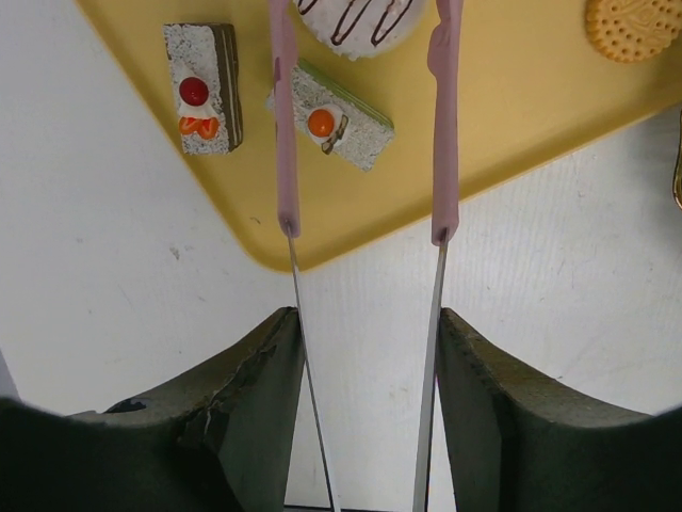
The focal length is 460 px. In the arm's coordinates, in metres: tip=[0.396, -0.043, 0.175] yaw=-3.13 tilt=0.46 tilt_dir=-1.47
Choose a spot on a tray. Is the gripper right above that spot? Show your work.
Tray: at (548, 96)
Spot straight below the gripper: (383, 192)
Gap right in the image ≈ 0.092 m
Gap up in the image ≈ 0.057 m
Image right, in the arm's axes = (cos(yaw), sin(yaw)) = (cos(-3.13), sin(-3.13)) = (-1.000, -0.012)
Image up, in the arm's axes = (-sin(yaw), cos(yaw)) = (0.012, -1.000)
Move = gap right * image right + gap up * image up = 0.092 * (-1.000, -0.012) + 0.057 * (0.012, -1.000) = (-0.091, -0.058) m
Goal = tip + move = (0.396, -0.043) + (-0.091, -0.058) = (0.305, -0.101) m
Distance to move = sqrt((-0.091)^2 + (-0.058)^2) = 0.108 m
Lined up (within 0.02 m)? 0.108 >= 0.02, so no
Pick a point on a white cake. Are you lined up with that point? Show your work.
White cake: at (359, 27)
Spot straight below the gripper: (383, 192)
Gap right in the image ≈ -0.011 m
Gap up in the image ≈ 0.090 m
Image right, in the arm's axes = (cos(yaw), sin(yaw)) = (cos(-3.13), sin(-3.13)) = (-1.000, -0.012)
Image up, in the arm's axes = (-sin(yaw), cos(yaw)) = (0.012, -1.000)
Move = gap right * image right + gap up * image up = -0.011 * (-1.000, -0.012) + 0.090 * (0.012, -1.000) = (0.012, -0.090) m
Goal = tip + move = (0.396, -0.043) + (0.012, -0.090) = (0.408, -0.133) m
Distance to move = sqrt(0.012^2 + (-0.090)^2) = 0.091 m
Lined up (within 0.02 m)? 0.091 >= 0.02, so no
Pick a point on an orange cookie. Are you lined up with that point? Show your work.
Orange cookie: at (635, 27)
Spot straight below the gripper: (383, 192)
Gap right in the image ≈ 0.127 m
Gap up in the image ≈ 0.092 m
Image right, in the arm's axes = (cos(yaw), sin(yaw)) = (cos(-3.13), sin(-3.13)) = (-1.000, -0.012)
Image up, in the arm's axes = (-sin(yaw), cos(yaw)) = (0.012, -1.000)
Move = gap right * image right + gap up * image up = 0.127 * (-1.000, -0.012) + 0.092 * (0.012, -1.000) = (-0.126, -0.094) m
Goal = tip + move = (0.396, -0.043) + (-0.126, -0.094) = (0.270, -0.137) m
Distance to move = sqrt((-0.126)^2 + (-0.094)^2) = 0.157 m
Lined up (within 0.02 m)? 0.157 >= 0.02, so no
